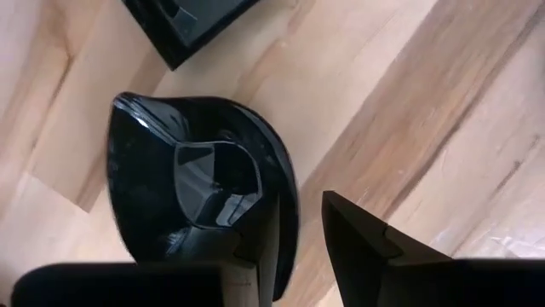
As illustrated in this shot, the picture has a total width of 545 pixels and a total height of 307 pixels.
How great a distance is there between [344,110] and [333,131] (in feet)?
0.037

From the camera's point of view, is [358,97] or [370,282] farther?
[358,97]

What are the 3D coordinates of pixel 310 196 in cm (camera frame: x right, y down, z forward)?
(1.6, 2.2, 14.0)

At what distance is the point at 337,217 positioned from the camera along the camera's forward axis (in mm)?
83

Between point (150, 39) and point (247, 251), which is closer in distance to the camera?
point (247, 251)

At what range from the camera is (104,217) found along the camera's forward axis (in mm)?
155

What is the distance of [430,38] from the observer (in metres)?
0.121

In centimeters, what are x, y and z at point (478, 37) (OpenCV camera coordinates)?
(8.7, -5.1, 11.9)

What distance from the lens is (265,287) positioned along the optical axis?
7.0cm

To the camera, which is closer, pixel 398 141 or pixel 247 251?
pixel 247 251

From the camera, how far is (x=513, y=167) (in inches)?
4.97

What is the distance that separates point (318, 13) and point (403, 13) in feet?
0.123

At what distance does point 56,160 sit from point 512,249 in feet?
0.794

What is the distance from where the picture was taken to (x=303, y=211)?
142 mm

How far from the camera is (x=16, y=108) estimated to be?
0.150m

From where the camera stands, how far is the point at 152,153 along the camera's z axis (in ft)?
0.387

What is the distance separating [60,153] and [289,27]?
0.463 feet
